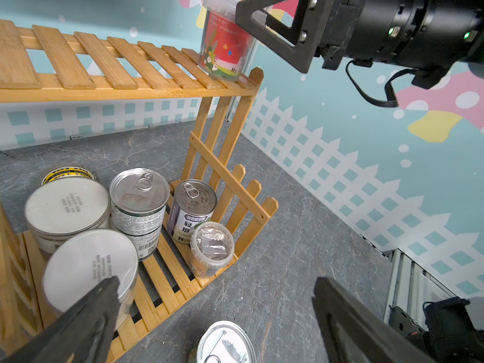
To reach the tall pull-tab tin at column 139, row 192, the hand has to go left.
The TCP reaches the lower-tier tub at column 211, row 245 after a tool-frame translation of 0.004 m left, 0.141 m down and 0.170 m forward.
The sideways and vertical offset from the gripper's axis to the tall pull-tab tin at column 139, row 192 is 0.099 m left and 0.051 m down.
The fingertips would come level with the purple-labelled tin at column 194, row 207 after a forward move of 0.209 m.
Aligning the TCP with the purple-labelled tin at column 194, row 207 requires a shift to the left.
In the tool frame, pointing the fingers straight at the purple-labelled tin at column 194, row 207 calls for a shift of 0.031 m left and 0.102 m down.
